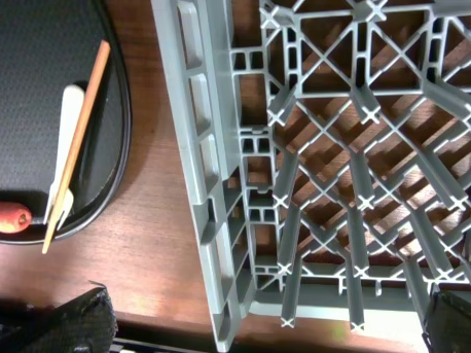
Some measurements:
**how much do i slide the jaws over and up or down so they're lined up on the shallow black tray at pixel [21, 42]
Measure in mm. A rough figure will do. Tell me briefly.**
Go 221 mm to the left and 64 mm up.

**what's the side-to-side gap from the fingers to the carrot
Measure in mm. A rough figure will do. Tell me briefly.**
I'd say 280 mm to the left.

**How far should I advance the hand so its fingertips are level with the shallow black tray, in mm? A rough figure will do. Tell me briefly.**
243 mm.

